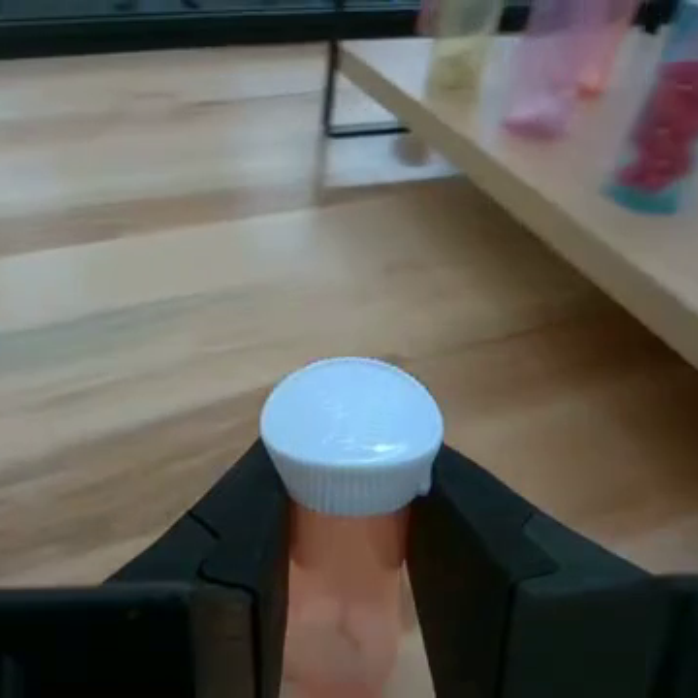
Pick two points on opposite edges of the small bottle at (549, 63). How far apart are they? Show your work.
Physical size ≈ 2.3 cm
Edges: (516, 52), (579, 73)
Size in the image = √((579 − 516)² + (73 − 52)²) = 66 px
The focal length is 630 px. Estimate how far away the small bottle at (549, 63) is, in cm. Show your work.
Distance from the camera = focal length × physical size / size in the image = 630 × 2.3 / 66 = 22.0 cm
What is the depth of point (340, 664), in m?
0.106
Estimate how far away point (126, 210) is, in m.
0.261
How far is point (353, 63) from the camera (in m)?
0.291
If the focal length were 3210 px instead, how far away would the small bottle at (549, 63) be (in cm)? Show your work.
Distance from the camera = focal length × physical size / size in the image = 3210 × 2.3 / 66 = 111.9 cm
